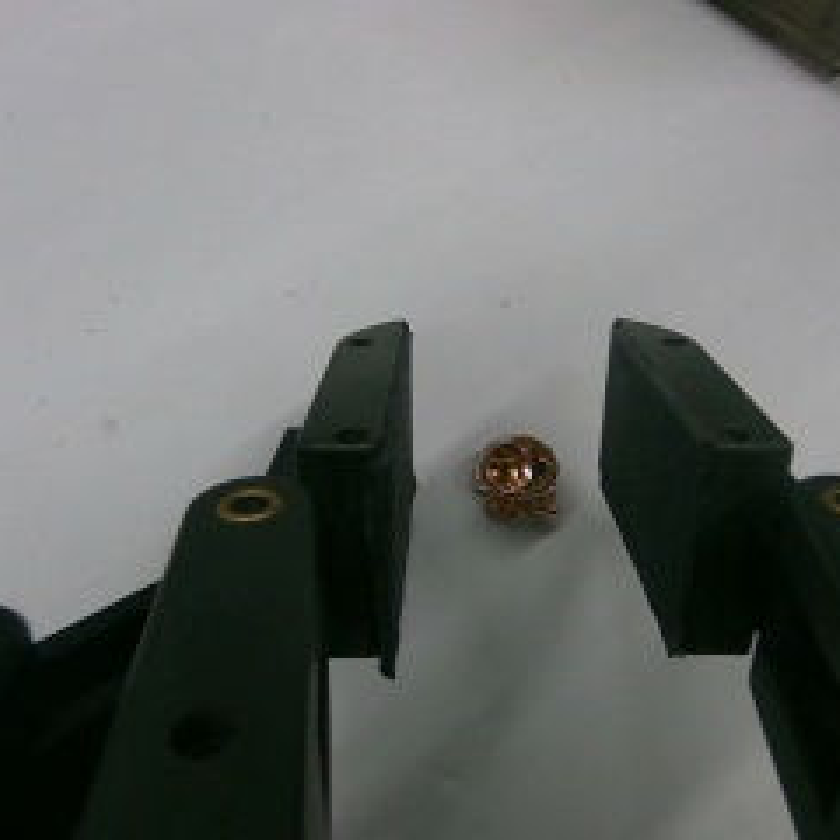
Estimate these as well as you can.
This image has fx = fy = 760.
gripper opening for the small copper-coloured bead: 1.2 cm.
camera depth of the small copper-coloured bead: 11.0 cm.
